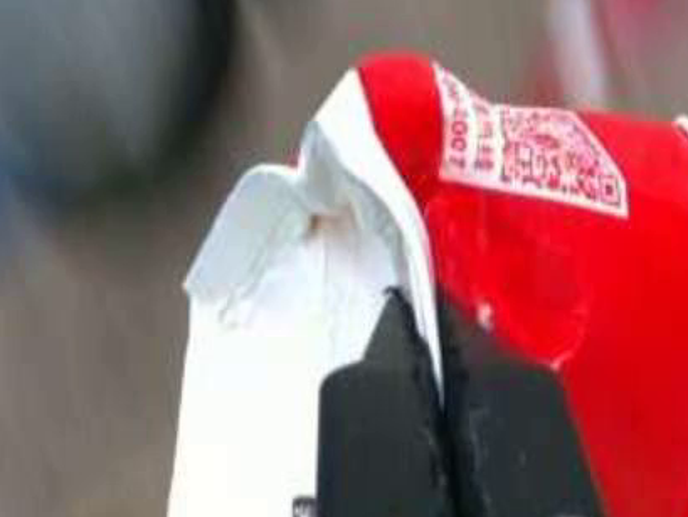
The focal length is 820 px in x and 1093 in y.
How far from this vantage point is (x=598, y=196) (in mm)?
146

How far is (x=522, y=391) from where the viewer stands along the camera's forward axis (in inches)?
4.34

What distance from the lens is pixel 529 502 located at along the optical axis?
0.096 meters

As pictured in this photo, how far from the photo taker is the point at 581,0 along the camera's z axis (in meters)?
0.317

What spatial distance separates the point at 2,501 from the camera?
0.334 metres

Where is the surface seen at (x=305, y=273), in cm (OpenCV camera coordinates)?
(-0.7, 0.2, 15.6)

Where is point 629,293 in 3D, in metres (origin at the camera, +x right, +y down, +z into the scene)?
(0.051, 0.005, 0.144)

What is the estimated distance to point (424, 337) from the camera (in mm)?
125

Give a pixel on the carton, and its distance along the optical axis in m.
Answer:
(584, 300), 0.144 m

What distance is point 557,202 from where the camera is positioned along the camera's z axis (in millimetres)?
144

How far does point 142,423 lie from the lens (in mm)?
322

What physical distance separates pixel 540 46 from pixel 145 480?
19.6 cm
